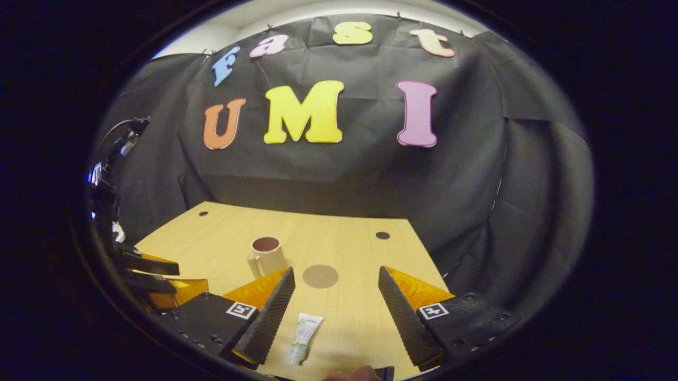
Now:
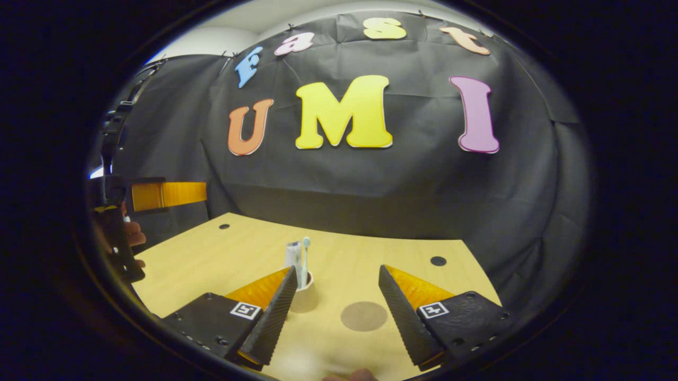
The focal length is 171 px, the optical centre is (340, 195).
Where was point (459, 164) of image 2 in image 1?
[399, 156]
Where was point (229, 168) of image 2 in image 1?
[204, 160]
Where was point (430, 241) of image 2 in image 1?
[377, 219]
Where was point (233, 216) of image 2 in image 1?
[210, 203]
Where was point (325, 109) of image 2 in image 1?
[289, 110]
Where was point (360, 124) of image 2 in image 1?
[316, 123]
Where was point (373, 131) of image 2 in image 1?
[327, 129]
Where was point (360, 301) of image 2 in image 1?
[316, 265]
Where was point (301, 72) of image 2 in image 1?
[270, 75]
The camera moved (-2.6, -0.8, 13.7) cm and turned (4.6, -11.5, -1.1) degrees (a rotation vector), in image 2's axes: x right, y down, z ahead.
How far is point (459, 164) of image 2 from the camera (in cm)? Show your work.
In image 1: (399, 156)
Lens distortion: too large to triangulate
Depth by eye ≈ 43.9 cm
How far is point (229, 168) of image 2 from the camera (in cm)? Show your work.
In image 1: (204, 160)
Lens distortion: too large to triangulate
Depth by eye ≈ 74.5 cm
